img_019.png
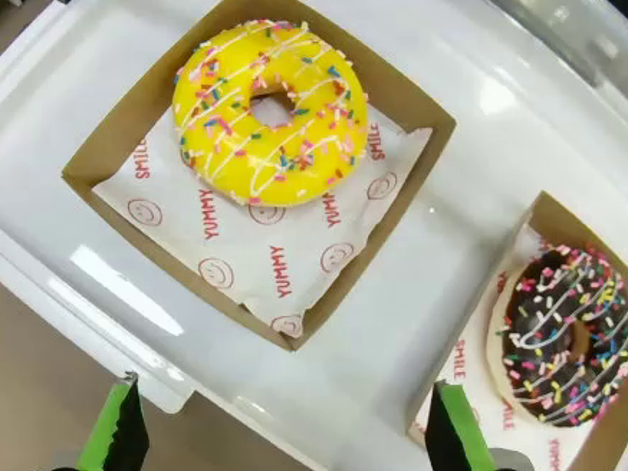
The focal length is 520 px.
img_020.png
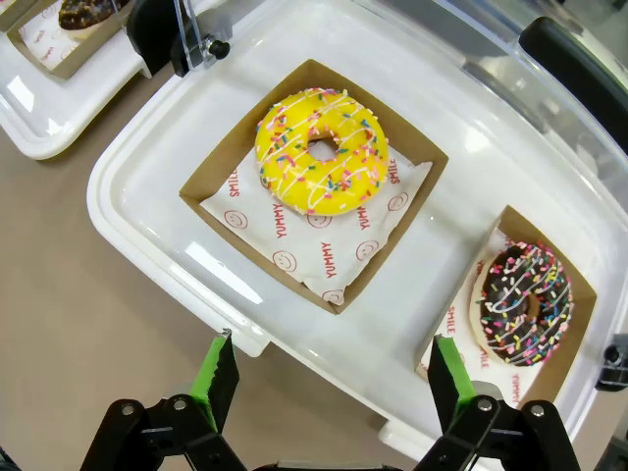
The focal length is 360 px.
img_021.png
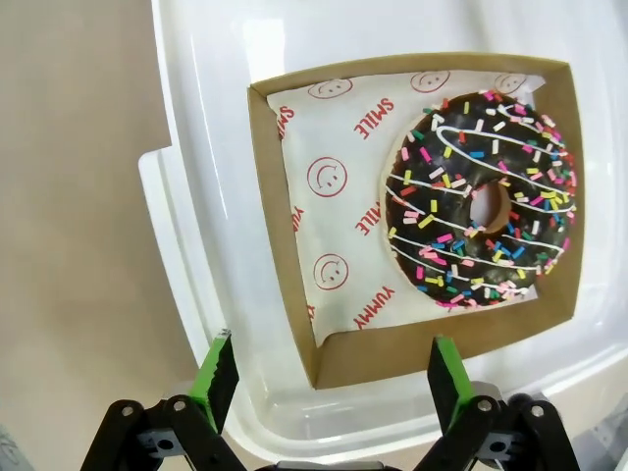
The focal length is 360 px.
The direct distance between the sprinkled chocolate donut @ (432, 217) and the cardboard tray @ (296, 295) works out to 6.8 centimeters.
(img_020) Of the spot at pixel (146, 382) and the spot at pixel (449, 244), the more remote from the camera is the spot at pixel (449, 244).
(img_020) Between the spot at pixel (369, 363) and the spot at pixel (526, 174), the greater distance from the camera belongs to the spot at pixel (526, 174).
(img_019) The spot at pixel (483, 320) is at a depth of 26.1 centimeters.
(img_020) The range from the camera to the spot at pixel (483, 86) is 28.0 centimeters.
